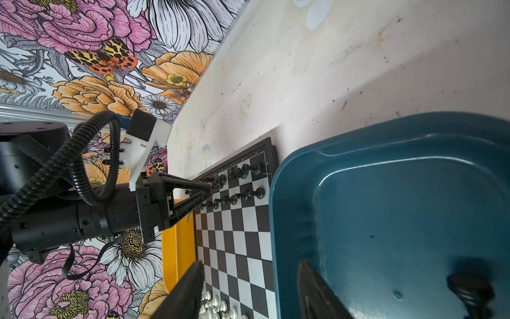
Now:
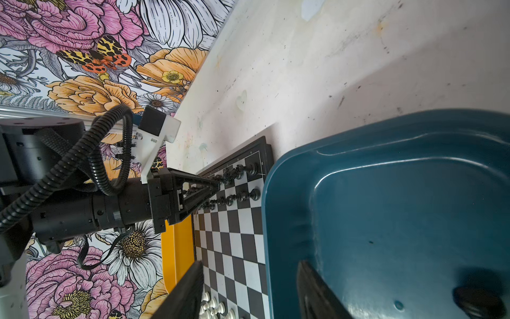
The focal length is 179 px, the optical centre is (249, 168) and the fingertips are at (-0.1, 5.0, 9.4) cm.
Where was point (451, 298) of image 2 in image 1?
[445, 284]
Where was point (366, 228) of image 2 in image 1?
[367, 223]
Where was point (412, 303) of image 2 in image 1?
[410, 292]
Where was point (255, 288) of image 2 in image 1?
[259, 284]
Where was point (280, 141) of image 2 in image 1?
[284, 142]
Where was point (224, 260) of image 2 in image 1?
[227, 258]
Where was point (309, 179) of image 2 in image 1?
[313, 177]
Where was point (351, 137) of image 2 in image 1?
[352, 137]
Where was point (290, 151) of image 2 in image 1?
[294, 151]
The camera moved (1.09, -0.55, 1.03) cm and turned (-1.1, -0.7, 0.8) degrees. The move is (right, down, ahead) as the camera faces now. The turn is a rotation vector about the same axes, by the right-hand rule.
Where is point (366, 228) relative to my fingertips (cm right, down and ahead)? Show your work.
Match in image 1: (367, 223)
Lens distortion: small
Corrected for the turn = (367, 223) rotated by (1.1, 0.7, -0.8) degrees = (370, 218)
Shift in y = 218 − 228 = -10 px
Pixels from centre = 218 − 168 = 50 px
Depth = (focal length × move down − pixels from centre × move ahead) ÷ shift = (179 × (-0.55) − 50 × 1.03) ÷ (-10) = (-98.45 − 51.5) ÷ (-10) = -149.95 ÷ (-10) = 15.0 cm
Right of the camera ≈ 9.8 cm
Down from the camera ≈ 4.7 cm
From the fingertips = (right, down, depth) − fingertips = (9.8, 4.7, 15.0) − (-0.1, 5.0, 9.4) = (9.9, -0.3, 5.6) cm
If I closed now, would that point be between the fingertips? no
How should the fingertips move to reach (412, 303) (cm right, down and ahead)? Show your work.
Match in image 1: (410, 292)
Lens distortion: small
Corrected for the turn = (410, 292) rotated by (1.1, 0.7, -0.8) degrees = (414, 286)
Shift in y = 286 − 303 = -17 px
Pixels from centre = 286 − 168 = 118 px
Depth = (focal length × move down − pixels from centre × move ahead) ÷ shift = (179 × (-0.55) − 118 × 1.03) ÷ (-17) = (-98.45 − 121.54) ÷ (-17) = -219.99 ÷ (-17) = 12.9 cm
Right of the camera ≈ 11.9 cm
Down from the camera ≈ 9.1 cm
From the fingertips = (right, down, depth) − fingertips = (11.9, 9.1, 12.9) − (-0.1, 5.0, 9.4) = (12.0, 4.1, 3.5) cm
If I closed now, would that point be between the fingertips? no
